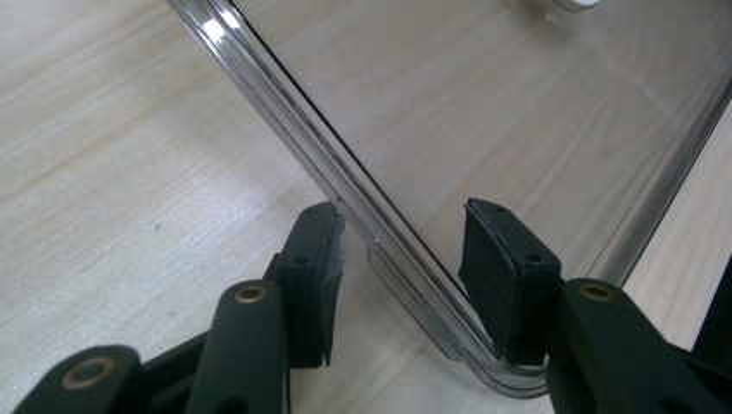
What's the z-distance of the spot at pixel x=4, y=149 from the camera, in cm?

Around 10.6 centimetres.

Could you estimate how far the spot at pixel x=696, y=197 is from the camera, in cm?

The spot at pixel x=696, y=197 sits about 17.1 centimetres away.

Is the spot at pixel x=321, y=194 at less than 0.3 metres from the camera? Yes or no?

yes

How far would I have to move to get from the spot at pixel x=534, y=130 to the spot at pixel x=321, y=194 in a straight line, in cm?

Best guess: 10.3 centimetres.

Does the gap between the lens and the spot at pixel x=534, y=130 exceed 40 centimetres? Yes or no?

no

